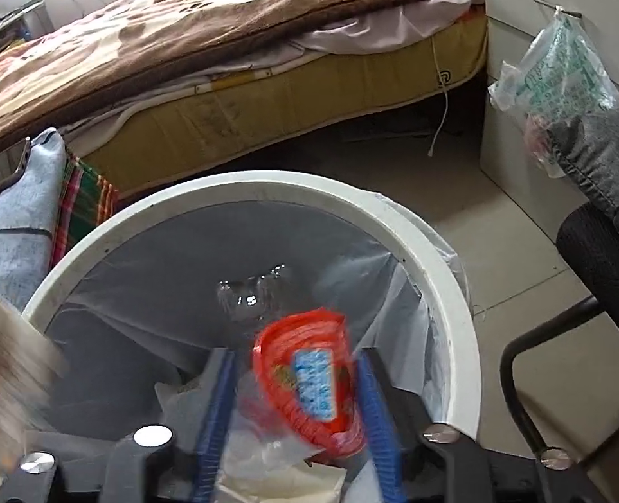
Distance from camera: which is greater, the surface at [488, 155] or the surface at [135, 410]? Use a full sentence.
Between the surface at [488, 155] and the surface at [135, 410], the more distant from the lens is the surface at [488, 155].

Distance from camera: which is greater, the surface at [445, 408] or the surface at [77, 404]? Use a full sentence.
Between the surface at [445, 408] and the surface at [77, 404], the more distant from the lens is the surface at [77, 404].

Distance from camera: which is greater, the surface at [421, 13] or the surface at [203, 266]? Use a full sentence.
Between the surface at [421, 13] and the surface at [203, 266], the more distant from the lens is the surface at [421, 13].

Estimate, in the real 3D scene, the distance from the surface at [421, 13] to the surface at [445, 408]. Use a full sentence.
From the surface at [421, 13] to the surface at [445, 408] it is 75.7 cm.

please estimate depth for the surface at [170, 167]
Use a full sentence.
The surface at [170, 167] lies at roughly 71.5 cm from the camera.

